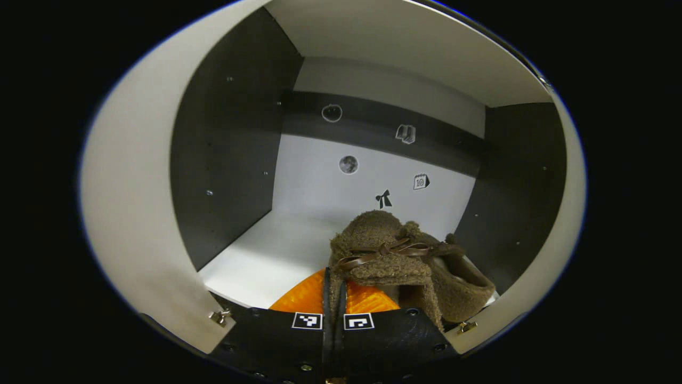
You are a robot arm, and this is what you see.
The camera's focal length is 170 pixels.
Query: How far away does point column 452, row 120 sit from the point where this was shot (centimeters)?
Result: 28.5 cm.
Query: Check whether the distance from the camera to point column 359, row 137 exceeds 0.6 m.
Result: No.
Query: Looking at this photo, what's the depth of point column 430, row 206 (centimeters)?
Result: 36.8 cm.
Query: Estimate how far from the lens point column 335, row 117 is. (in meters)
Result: 0.312 m.
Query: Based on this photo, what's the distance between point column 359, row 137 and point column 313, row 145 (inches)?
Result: 3.9 in.
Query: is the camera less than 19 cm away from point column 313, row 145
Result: No.
